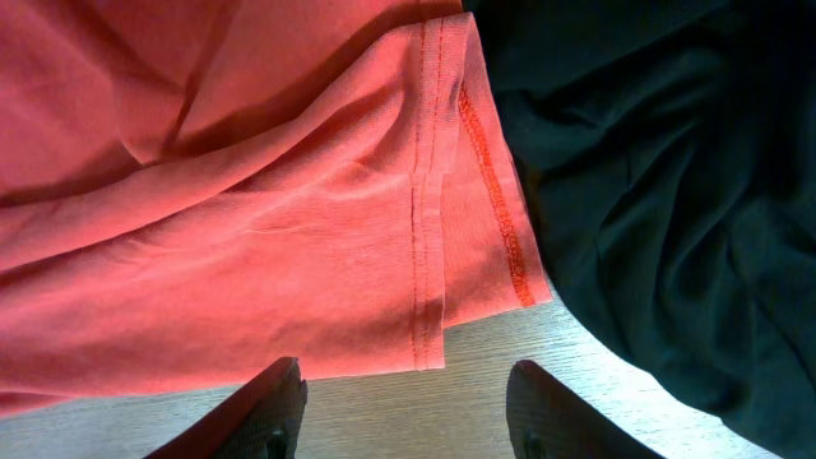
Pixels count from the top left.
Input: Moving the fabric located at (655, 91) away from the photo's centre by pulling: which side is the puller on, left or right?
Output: right
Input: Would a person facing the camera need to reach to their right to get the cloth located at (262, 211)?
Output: yes
